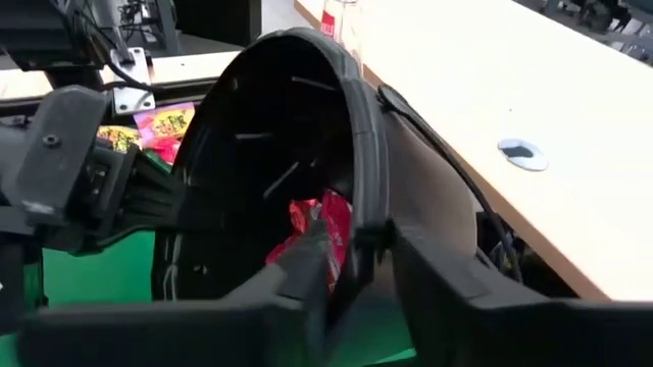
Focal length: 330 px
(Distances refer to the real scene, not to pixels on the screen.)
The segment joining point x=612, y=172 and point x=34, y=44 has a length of 76 centimetres.
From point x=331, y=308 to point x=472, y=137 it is 47 centimetres.
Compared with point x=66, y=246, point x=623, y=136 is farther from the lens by 39 centimetres.
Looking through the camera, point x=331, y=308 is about 11 centimetres away.
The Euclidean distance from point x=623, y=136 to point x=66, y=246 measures 77 centimetres.
